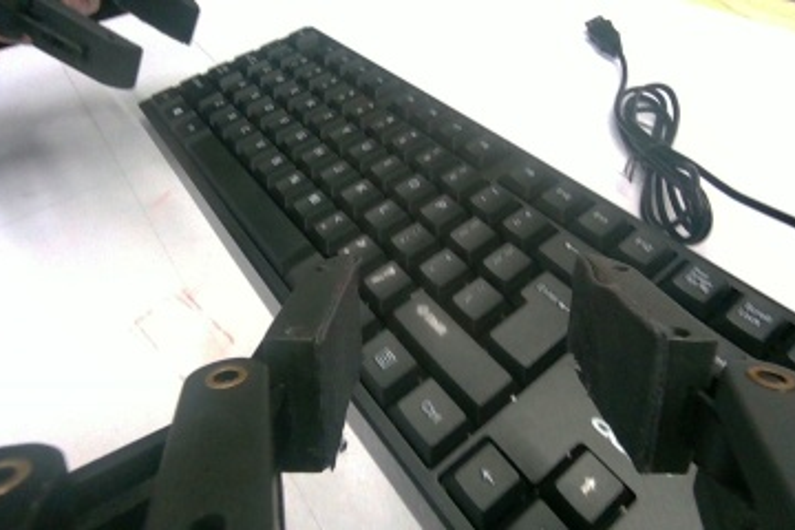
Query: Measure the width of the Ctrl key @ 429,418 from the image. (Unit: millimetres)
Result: 20 millimetres
